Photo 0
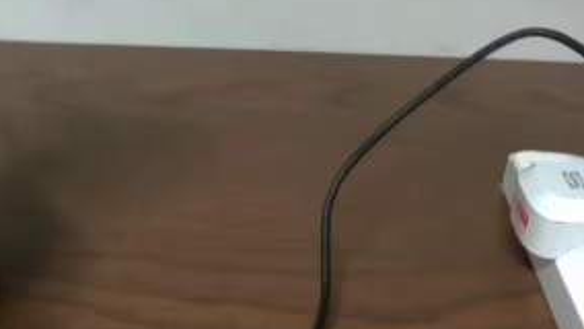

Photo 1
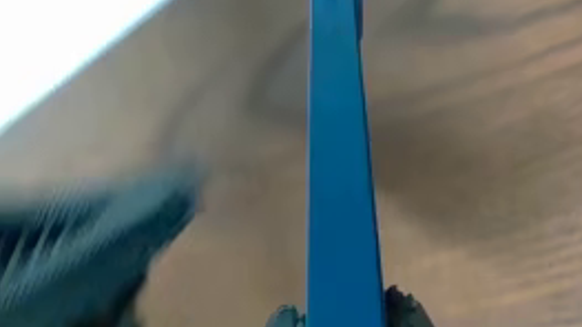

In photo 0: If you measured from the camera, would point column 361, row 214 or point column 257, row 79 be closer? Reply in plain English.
Point column 361, row 214 is the nearer one.
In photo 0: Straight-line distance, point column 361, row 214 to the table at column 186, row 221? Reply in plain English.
Just about 4in.
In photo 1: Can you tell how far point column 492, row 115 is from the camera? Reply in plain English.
About 13in from the camera.
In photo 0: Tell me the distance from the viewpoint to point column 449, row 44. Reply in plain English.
The camera is 24in from point column 449, row 44.
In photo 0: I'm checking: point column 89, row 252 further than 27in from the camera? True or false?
false
